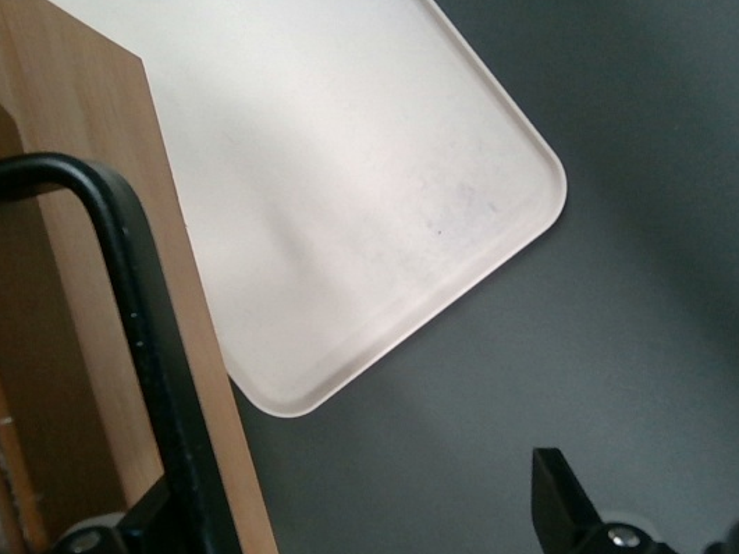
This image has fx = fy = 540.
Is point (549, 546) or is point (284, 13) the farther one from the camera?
Point (284, 13).

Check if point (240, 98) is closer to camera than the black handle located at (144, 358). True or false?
False.

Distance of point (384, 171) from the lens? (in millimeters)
Roughly 368 mm.

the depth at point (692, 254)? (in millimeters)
Roughly 344 mm.

